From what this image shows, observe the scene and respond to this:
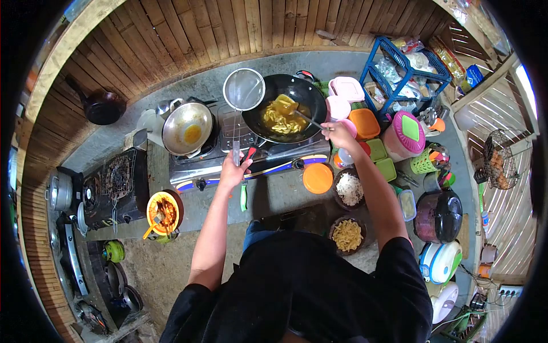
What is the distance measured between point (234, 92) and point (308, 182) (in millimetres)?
445

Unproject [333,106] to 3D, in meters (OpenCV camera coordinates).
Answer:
(0.263, -0.331, 0.729)

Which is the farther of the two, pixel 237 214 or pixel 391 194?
pixel 237 214

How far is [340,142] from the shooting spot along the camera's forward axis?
0.449 m

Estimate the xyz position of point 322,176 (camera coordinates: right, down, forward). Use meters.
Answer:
(0.188, -0.007, 0.701)

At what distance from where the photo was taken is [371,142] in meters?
0.752

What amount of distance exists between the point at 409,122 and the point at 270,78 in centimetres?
65.5

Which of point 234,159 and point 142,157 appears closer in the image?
point 234,159

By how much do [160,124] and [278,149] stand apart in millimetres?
533

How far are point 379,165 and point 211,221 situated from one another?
2.434ft

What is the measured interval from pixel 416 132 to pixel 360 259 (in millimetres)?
662

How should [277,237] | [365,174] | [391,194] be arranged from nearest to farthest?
[391,194]
[365,174]
[277,237]

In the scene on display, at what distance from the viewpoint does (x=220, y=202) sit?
1.403 ft

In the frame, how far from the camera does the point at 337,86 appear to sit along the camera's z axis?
76.9cm

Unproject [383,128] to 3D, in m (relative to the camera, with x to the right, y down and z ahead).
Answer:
(0.595, -0.278, 0.816)

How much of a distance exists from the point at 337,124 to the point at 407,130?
1.421ft

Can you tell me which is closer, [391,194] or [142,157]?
[391,194]

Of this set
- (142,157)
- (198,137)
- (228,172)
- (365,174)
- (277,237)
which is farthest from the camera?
(142,157)

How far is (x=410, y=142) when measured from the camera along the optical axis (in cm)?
60.8

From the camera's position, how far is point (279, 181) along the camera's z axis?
30.51 inches

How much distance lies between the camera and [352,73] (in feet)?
2.626

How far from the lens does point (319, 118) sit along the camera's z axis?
1.950 feet

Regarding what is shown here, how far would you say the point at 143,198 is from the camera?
0.679 metres
